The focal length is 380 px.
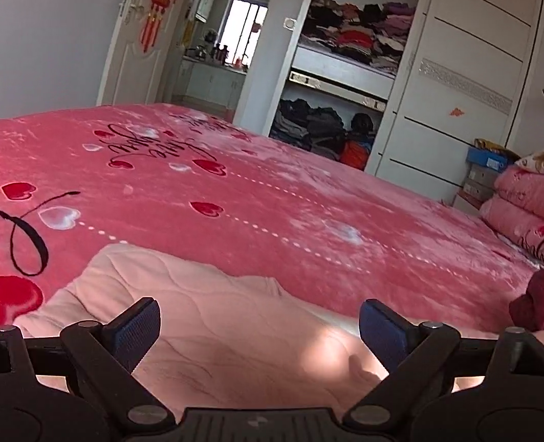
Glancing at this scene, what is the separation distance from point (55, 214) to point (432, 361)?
16.99 inches

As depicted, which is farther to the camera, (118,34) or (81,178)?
(118,34)

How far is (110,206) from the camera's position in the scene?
18.16 inches

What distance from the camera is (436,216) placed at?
112.4cm

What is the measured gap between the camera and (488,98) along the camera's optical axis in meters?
2.161

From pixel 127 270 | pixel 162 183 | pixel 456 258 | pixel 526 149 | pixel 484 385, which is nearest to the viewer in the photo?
pixel 484 385

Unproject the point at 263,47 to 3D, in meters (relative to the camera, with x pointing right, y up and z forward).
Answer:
(-0.053, 1.224, 2.497)

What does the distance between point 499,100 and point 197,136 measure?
2151 mm

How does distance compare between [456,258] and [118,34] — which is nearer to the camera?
[456,258]

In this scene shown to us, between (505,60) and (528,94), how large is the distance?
0.283 meters

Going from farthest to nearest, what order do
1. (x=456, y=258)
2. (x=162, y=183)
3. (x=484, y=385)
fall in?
(x=456, y=258), (x=162, y=183), (x=484, y=385)

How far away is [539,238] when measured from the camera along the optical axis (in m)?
1.028

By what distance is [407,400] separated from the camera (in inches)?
2.57

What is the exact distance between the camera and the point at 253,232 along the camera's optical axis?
53.8 centimetres

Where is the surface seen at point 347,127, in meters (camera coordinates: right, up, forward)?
(0.540, 0.662, 2.623)

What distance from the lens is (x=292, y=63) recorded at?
7.545ft

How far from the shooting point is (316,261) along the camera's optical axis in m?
0.521

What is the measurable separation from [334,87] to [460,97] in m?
0.850

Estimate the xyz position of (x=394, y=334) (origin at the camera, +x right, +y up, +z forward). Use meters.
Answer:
(0.038, -0.035, 0.109)

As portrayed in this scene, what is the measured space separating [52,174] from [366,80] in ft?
7.232

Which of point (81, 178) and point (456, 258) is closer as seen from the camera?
point (81, 178)

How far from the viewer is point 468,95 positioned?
217.5cm

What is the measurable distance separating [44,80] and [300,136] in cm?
162.2
